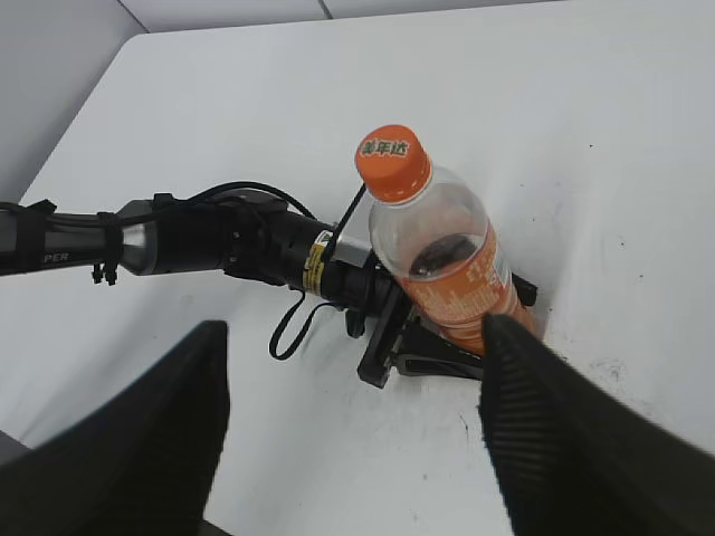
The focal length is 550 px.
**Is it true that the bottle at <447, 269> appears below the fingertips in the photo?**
No.

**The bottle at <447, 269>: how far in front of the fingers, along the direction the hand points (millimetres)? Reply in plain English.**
Along the tool axis, the bottle at <447, 269> sits beyond the tool tip by 121 millimeters.

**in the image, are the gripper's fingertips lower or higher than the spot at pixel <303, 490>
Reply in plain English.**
The gripper's fingertips are higher in the image.

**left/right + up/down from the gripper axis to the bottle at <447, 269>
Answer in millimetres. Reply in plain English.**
The in-plane displacement from the gripper axis to the bottle at <447, 269> amounts to 44 millimeters right and 39 millimeters down.

